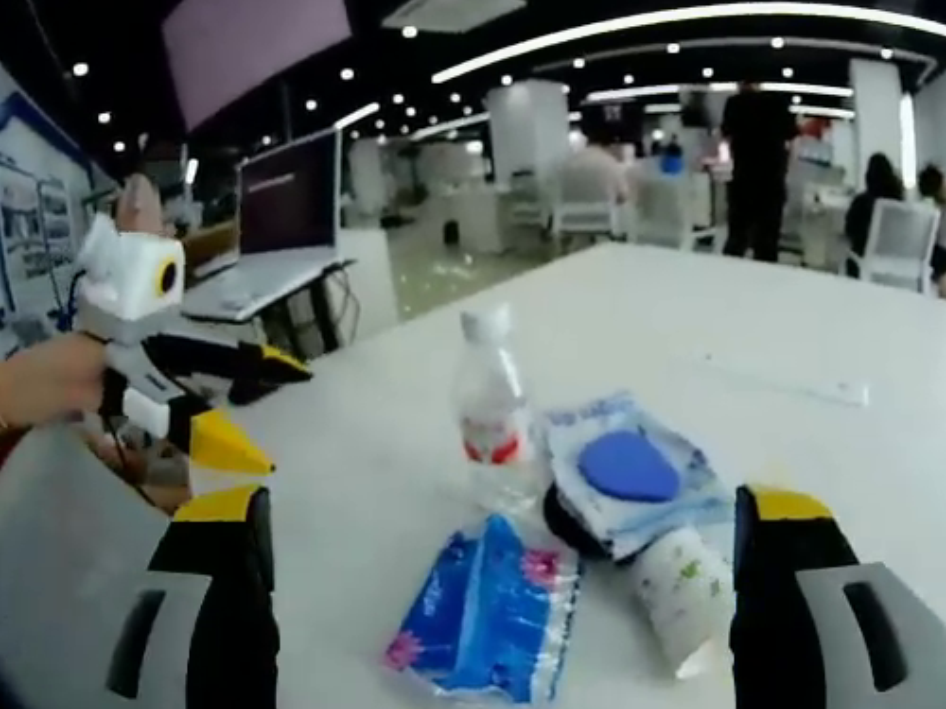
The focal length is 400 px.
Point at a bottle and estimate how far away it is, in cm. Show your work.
Position in the image: (498, 428)
Edges: (459, 418), (528, 405)
Apparent span = sqrt((528 - 459)**2 + (418 - 405)**2) = 70 px
Real span ~ 4.8 cm
Distance = focal length * real span / apparent span = 400 * 4.8 / 70 = 27.4 cm
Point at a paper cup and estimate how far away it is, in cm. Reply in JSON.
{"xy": [678, 575], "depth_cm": 17.2}
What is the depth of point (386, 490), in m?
0.336
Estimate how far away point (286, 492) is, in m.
0.331
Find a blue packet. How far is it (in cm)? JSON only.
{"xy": [485, 628], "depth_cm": 18.5}
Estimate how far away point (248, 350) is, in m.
0.272
